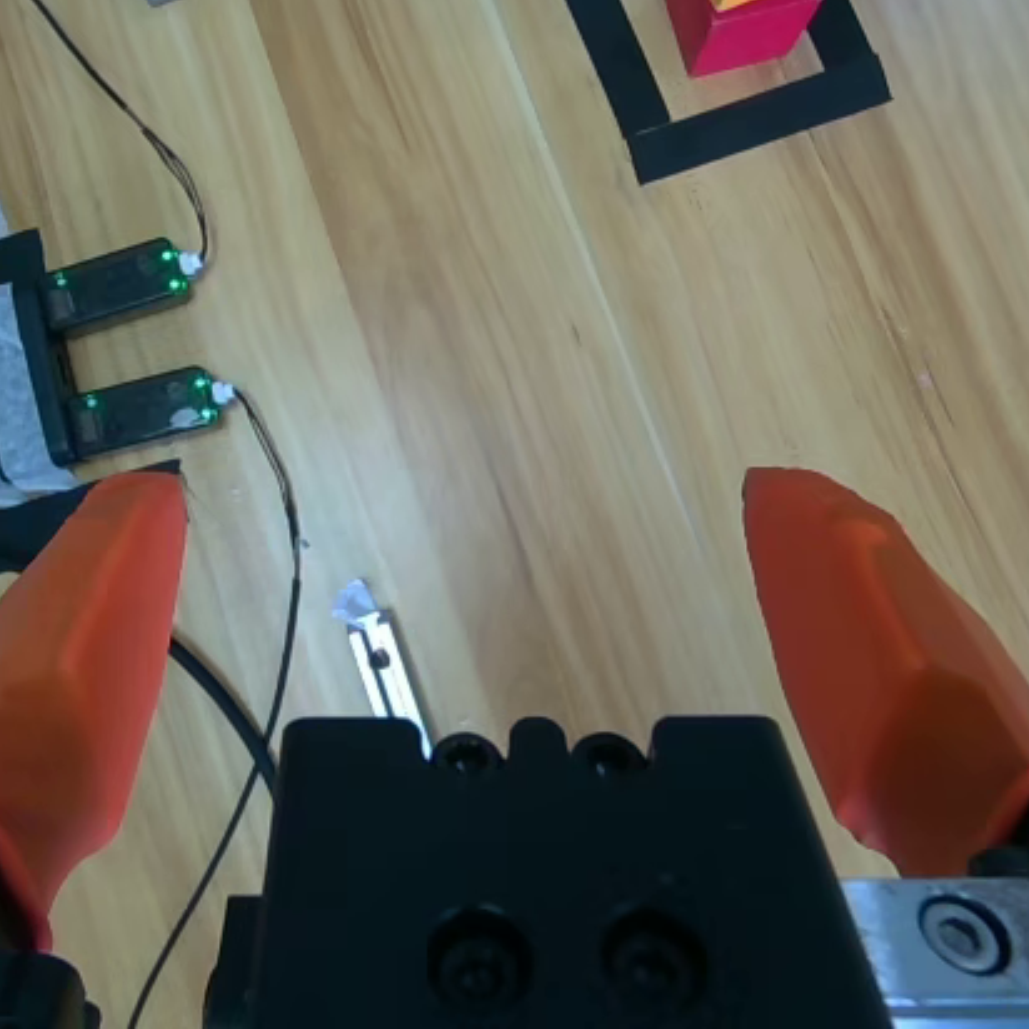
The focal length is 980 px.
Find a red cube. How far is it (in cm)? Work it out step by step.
Location: (758, 31)
Opposite edges: (668, 3), (801, 39)
Span in pixels = sqrt((801 - 668)^2 + (39 - 3)^2) = 138 px
True span: about 5.1 cm
Depth = focal length * true span / span in pixels = 980 * 5.1 / 138 = 36.2 cm
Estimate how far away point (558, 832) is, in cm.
7.3
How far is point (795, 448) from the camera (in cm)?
35.9
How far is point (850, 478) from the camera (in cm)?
35.7
